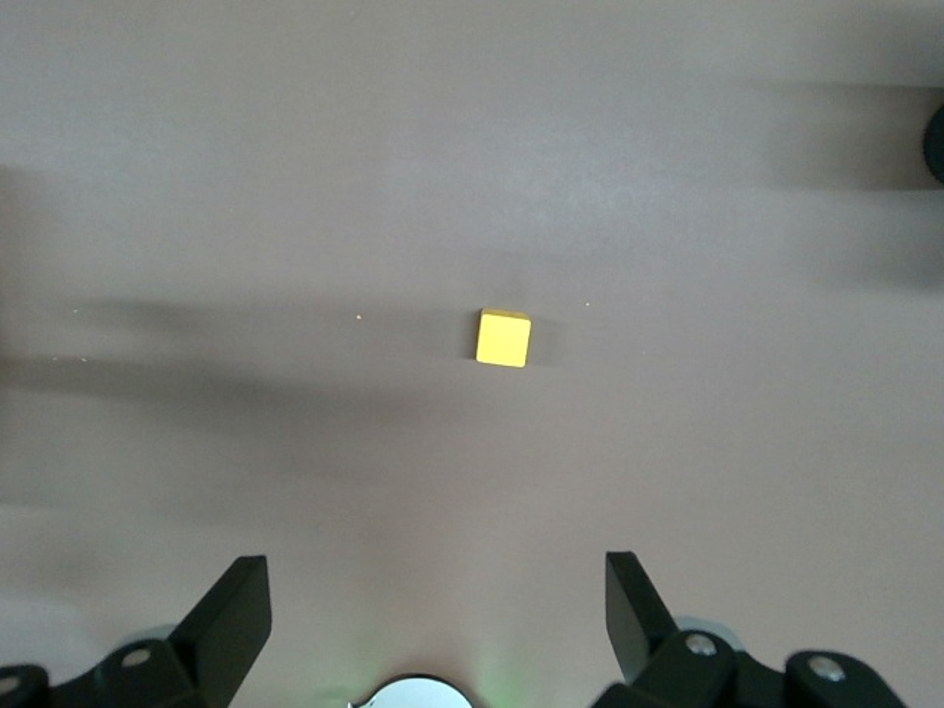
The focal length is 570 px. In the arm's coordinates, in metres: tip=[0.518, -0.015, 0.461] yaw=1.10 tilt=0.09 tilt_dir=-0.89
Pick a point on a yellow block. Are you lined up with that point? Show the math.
Yellow block: at (503, 331)
Spot straight below the gripper: (477, 327)
Gap right in the image ≈ 0.027 m
Gap up in the image ≈ 0.004 m
Image right, in the arm's axes = (cos(yaw), sin(yaw)) = (cos(1.10), sin(1.10)) = (0.454, 0.891)
Image up, in the arm's axes = (-sin(yaw), cos(yaw)) = (-0.891, 0.454)
Move = gap right × image right + gap up × image up = 0.027 × (0.454, 0.891) + 0.004 × (-0.891, 0.454) = (0.009, 0.026) m
New position = tip + move = (0.518, -0.015) + (0.009, 0.026) = (0.527, 0.011) m
Length of the move = √(0.009² + 0.026²) = 0.028 m
Lined up (within 0.02 m)? 0.028 ≥ 0.02, so no
